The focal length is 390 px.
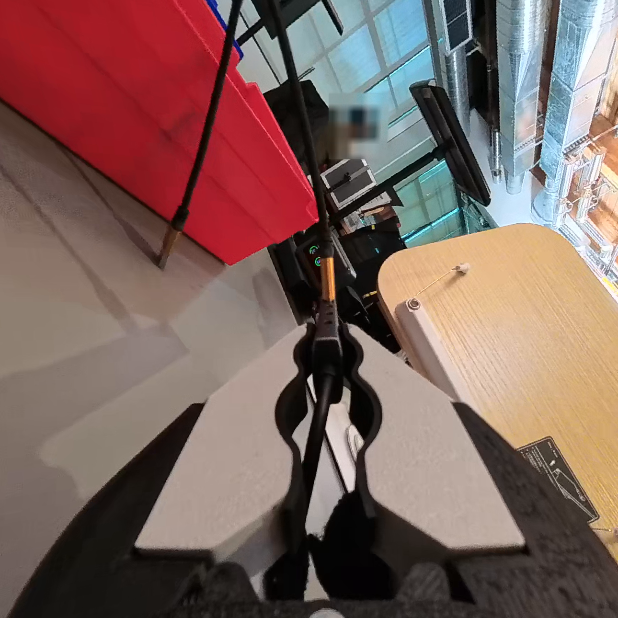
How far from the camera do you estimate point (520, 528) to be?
0.058m

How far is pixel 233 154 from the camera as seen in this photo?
28.8 cm

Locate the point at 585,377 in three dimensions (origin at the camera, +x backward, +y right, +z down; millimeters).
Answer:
(-333, 257, 66)

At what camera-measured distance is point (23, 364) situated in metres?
0.146

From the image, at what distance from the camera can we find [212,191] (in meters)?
0.308

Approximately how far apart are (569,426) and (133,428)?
0.336 m

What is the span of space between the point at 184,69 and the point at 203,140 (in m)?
0.034

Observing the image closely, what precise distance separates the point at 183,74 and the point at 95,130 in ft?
0.202

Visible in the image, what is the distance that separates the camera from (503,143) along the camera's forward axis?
199.08 inches

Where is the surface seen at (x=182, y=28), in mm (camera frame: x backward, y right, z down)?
(-221, -61, -134)

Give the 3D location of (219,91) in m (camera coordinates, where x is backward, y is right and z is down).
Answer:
(-0.233, -0.046, -0.112)

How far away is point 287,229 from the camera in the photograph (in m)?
0.361

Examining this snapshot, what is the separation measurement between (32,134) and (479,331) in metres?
0.352

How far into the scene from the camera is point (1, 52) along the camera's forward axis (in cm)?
21.2

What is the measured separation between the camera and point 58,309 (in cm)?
17.6

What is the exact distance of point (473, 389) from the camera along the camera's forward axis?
0.322 metres

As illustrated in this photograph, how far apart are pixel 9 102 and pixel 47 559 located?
24.9 centimetres
